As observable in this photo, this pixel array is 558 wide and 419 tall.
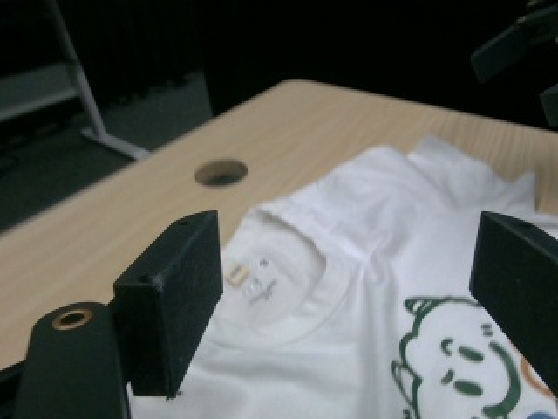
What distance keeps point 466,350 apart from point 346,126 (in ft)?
0.93

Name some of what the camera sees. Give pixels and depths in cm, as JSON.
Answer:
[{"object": "collar", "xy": [281, 283], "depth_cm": 24.8}]

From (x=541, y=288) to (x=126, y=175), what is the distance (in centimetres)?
35.3

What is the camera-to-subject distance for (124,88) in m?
2.19

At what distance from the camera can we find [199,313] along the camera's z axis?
0.280ft

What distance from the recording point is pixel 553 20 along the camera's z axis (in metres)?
0.24

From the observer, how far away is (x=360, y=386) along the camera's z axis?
0.19 meters

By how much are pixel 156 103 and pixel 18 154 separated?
735 millimetres

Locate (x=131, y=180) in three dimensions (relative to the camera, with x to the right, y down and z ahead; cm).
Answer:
(-13.3, -2.6, 35.6)

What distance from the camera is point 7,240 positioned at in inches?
11.80

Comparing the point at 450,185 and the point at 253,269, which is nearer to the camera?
the point at 253,269

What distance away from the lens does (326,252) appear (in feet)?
0.86

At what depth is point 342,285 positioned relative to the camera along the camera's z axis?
0.776ft

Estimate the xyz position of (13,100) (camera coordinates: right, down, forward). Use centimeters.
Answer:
(-105.7, -43.7, 159.6)

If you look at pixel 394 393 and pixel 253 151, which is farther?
pixel 253 151

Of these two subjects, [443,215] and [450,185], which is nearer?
[443,215]

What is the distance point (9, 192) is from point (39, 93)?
16.88 inches

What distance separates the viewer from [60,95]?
172.2cm
